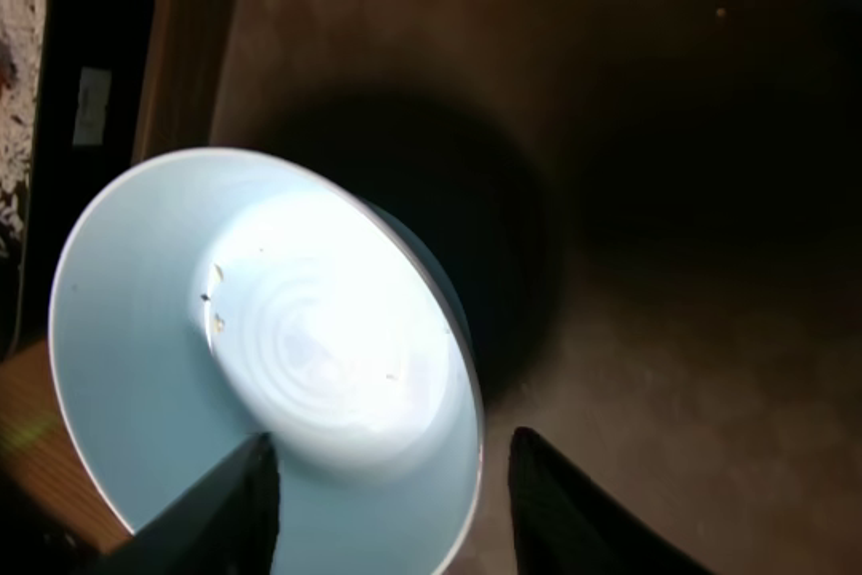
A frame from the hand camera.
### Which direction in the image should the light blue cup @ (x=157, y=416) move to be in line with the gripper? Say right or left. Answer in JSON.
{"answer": "right"}

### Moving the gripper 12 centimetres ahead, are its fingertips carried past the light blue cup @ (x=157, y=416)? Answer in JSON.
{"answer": true}

